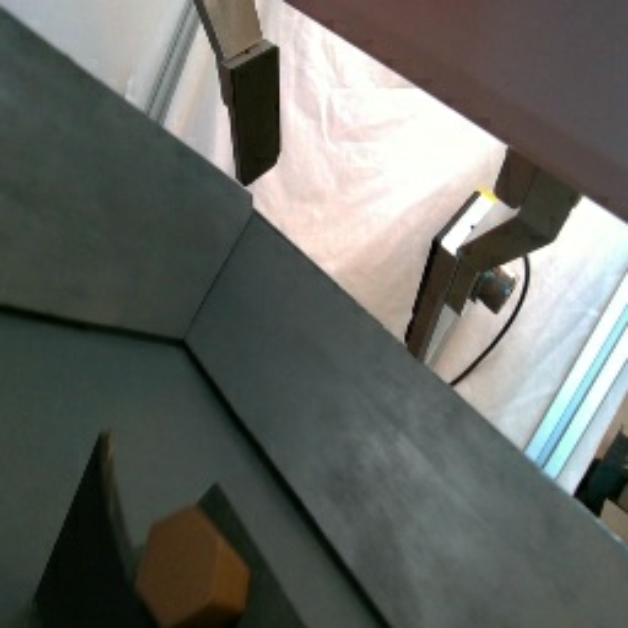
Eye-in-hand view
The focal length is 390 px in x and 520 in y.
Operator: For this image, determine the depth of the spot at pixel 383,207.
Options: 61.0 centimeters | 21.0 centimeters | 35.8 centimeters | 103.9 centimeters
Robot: 61.0 centimeters
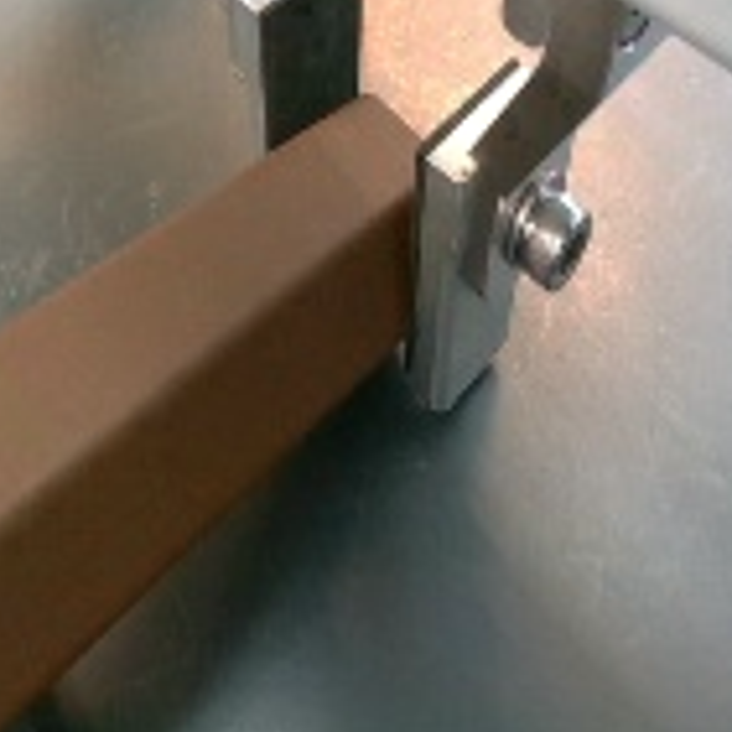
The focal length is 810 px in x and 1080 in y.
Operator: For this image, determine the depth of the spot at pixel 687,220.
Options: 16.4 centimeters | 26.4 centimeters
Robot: 16.4 centimeters
